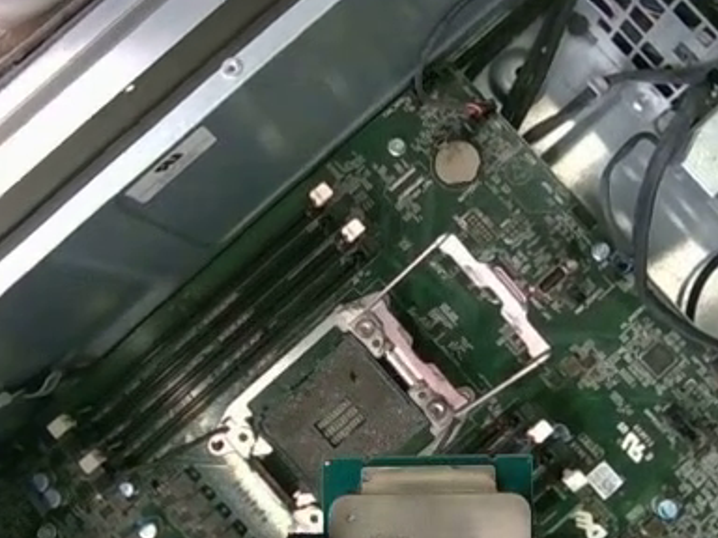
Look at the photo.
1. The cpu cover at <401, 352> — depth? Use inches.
approx. 12.4 inches
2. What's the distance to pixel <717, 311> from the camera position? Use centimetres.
approx. 33.0 centimetres
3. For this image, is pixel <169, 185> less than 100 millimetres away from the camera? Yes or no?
no
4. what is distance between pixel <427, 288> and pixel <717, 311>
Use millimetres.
approx. 133 millimetres
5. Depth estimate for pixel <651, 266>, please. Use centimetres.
approx. 33.3 centimetres
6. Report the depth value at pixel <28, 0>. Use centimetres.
approx. 35.0 centimetres
